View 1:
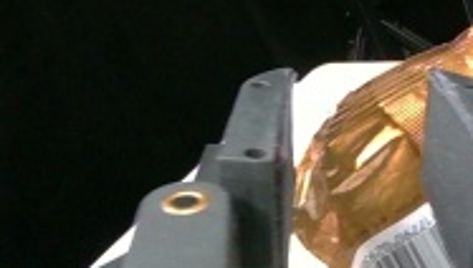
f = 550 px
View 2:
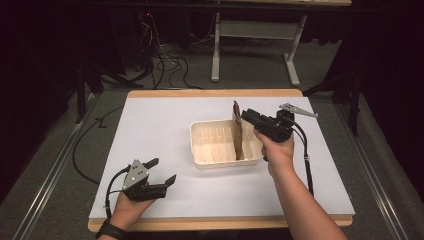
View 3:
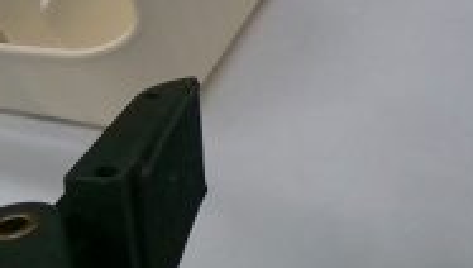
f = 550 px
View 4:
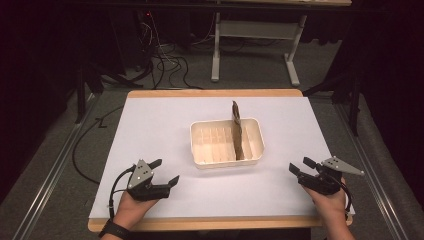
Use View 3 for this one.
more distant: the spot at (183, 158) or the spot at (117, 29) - The spot at (117, 29).
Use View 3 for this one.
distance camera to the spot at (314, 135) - 20.6 cm.
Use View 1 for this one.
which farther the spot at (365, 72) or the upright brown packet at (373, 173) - The spot at (365, 72).
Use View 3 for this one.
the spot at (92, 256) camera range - 7.6 cm.
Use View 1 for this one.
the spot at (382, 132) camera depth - 13.1 cm.
